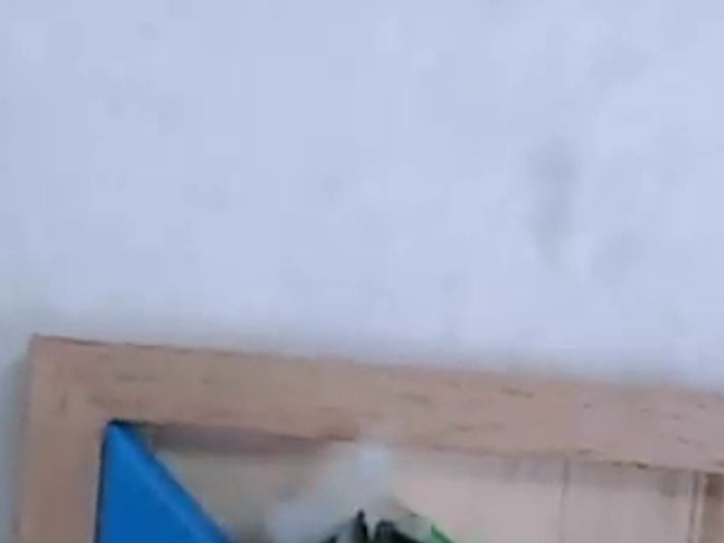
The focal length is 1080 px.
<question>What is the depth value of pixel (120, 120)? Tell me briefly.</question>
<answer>I'd say 13.0 cm.</answer>
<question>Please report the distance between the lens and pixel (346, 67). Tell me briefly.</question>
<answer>Depth: 13.2 cm.</answer>
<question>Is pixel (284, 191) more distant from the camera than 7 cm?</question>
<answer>Yes</answer>
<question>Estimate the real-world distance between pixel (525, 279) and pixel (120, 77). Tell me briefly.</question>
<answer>Roughly 5.4 cm.</answer>
